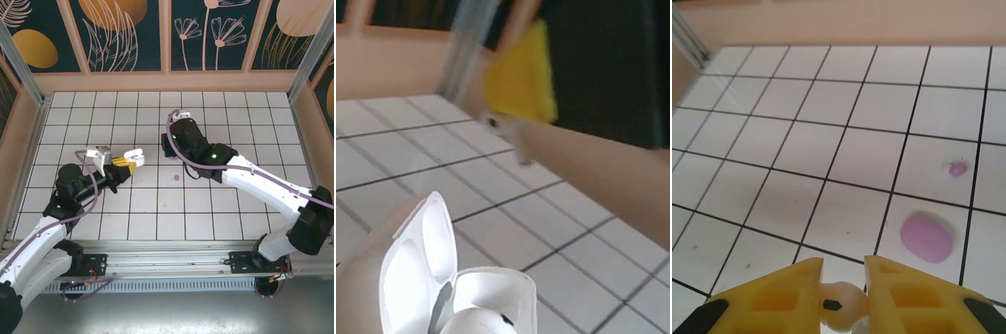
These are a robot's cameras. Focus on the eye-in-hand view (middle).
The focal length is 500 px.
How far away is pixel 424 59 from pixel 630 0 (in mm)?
764

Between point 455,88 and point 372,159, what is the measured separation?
365mm

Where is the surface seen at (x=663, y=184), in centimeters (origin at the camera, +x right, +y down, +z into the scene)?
(24.7, 2.9, 79.5)

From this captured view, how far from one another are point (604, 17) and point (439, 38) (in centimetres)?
76.8

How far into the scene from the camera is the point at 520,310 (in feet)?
0.345

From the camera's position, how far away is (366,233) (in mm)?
498

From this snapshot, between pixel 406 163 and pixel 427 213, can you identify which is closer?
pixel 427 213

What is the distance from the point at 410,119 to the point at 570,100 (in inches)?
25.50

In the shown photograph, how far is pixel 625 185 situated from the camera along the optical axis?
0.826 m

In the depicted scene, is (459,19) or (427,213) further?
(459,19)

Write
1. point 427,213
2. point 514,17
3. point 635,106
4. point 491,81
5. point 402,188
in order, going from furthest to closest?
point 514,17 → point 402,188 → point 491,81 → point 635,106 → point 427,213

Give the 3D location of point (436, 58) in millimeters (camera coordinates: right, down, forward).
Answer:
(-122, -197, 917)

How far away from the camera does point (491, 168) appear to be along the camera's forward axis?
29.49 inches

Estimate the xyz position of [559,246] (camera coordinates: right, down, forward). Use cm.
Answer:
(7.0, 10.1, 62.6)

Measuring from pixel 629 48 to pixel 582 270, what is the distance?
473 mm

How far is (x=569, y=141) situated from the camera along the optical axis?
2.848ft

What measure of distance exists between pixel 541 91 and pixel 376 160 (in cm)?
49.6

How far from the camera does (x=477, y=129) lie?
863 millimetres

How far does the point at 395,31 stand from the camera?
31.27 inches

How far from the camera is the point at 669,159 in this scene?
78.5 centimetres

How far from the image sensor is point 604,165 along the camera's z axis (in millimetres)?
837

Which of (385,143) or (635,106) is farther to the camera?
(385,143)

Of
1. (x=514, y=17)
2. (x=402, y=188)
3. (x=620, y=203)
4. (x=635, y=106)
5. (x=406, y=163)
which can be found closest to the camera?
(x=635, y=106)
